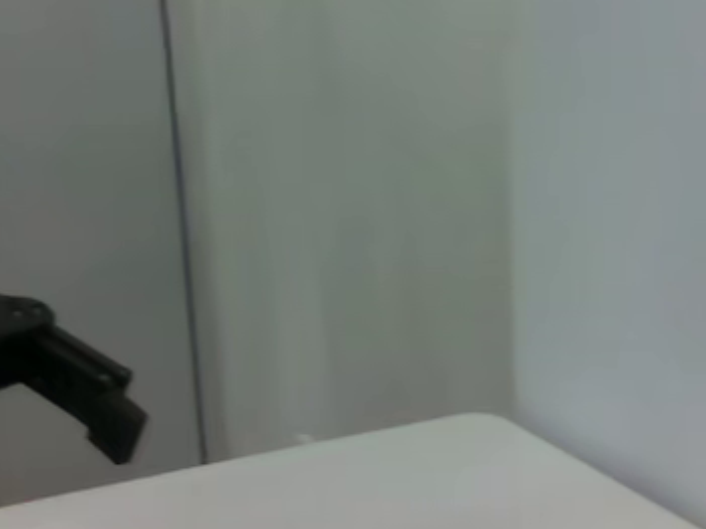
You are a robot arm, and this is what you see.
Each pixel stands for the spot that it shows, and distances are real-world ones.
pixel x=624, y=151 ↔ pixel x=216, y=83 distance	0.91m
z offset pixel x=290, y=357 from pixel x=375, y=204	0.25m
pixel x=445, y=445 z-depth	0.88m
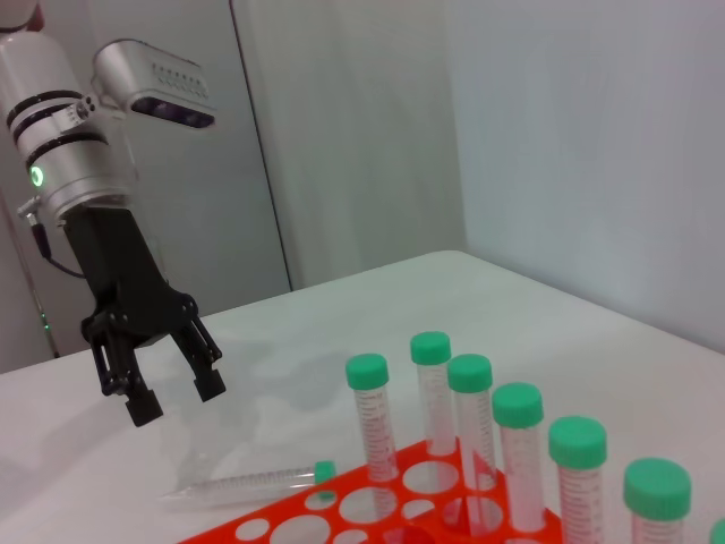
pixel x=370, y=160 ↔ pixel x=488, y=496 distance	0.96m
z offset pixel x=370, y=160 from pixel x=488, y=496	0.91m
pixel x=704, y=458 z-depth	0.44m
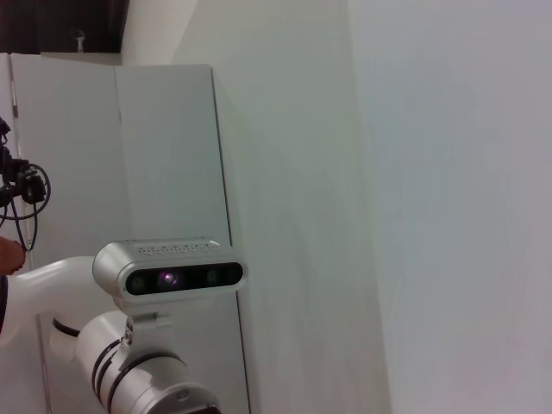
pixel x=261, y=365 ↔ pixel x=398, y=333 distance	0.88m
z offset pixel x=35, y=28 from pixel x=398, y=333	2.95m
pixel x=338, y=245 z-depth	1.10m
